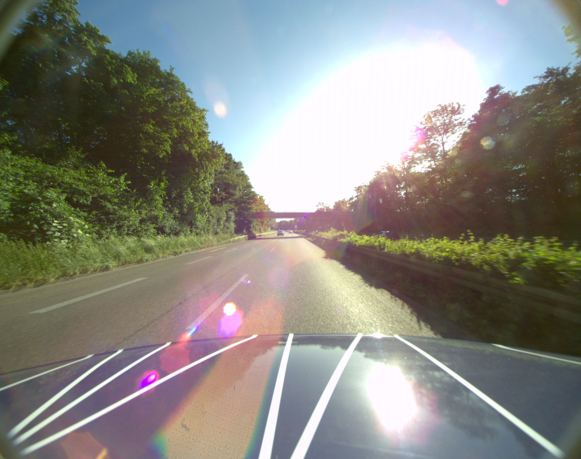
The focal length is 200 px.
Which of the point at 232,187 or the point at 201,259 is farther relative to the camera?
the point at 232,187

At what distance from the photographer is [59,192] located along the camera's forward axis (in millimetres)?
10417

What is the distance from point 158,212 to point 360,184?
6408cm

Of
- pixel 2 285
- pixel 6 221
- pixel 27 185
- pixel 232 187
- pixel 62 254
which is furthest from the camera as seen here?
pixel 232 187

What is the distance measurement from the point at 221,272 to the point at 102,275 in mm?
5281

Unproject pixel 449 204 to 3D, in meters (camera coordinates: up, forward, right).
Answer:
(3.72, 28.04, 21.67)

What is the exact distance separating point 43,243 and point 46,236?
1.15ft

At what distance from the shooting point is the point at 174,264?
11.1m

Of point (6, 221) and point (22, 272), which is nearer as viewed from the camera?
point (22, 272)

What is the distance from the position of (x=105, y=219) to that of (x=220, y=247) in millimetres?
10808

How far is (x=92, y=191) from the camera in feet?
40.1

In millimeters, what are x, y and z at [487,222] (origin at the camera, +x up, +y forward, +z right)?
(1029, 21781, 20880)

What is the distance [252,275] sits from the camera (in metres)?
7.68

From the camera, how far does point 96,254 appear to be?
9.18 m

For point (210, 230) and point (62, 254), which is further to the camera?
point (210, 230)

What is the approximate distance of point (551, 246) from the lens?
43.7 feet

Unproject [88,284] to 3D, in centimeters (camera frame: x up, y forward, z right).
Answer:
(-184, 709, -705)

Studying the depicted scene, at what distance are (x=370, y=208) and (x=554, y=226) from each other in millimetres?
30351

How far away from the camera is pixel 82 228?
36.1ft

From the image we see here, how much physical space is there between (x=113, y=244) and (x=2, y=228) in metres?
3.35

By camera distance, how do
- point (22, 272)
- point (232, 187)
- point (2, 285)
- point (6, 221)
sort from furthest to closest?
1. point (232, 187)
2. point (6, 221)
3. point (22, 272)
4. point (2, 285)

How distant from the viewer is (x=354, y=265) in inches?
345

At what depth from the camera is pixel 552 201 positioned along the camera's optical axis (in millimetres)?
16526
